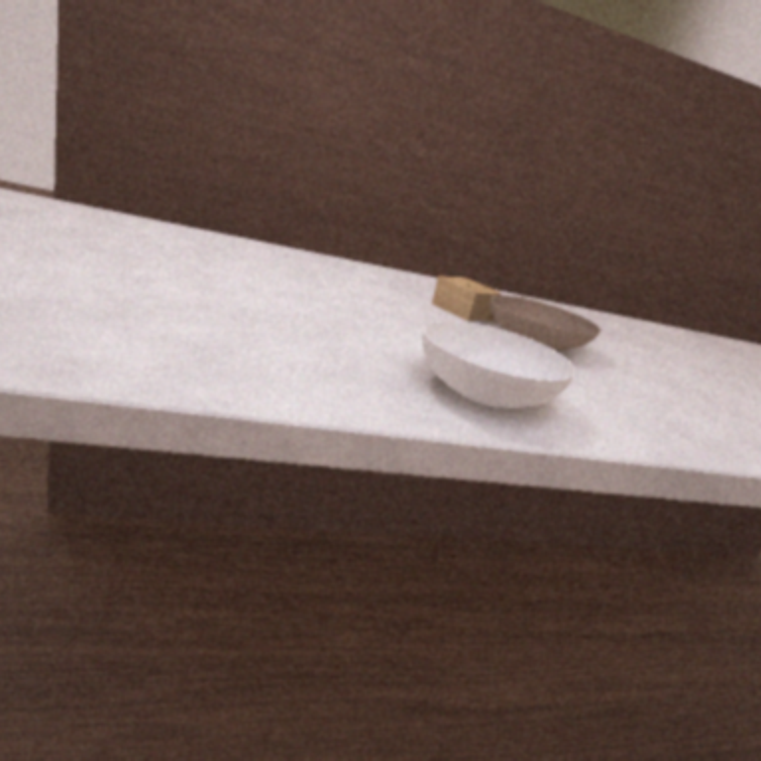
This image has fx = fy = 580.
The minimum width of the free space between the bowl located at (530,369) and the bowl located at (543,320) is 10.2 cm.
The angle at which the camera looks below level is 21°.
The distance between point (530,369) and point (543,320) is 24.1 cm.
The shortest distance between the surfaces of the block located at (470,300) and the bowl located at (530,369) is 17.1 cm.
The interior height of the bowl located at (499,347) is 3.9 cm.
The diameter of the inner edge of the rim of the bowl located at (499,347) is 12.5 cm.
